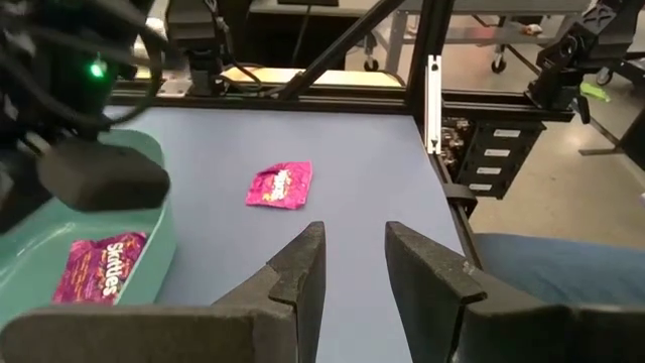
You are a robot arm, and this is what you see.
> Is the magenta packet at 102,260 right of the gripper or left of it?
Left
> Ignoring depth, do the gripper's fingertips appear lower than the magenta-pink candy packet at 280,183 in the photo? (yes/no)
Yes
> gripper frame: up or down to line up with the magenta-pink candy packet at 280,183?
Down
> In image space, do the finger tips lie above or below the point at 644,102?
Below
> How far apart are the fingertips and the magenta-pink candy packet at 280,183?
About 12.6 in
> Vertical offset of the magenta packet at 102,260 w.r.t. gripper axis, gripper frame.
Down by 4.8 in
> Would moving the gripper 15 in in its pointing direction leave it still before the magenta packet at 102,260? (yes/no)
No
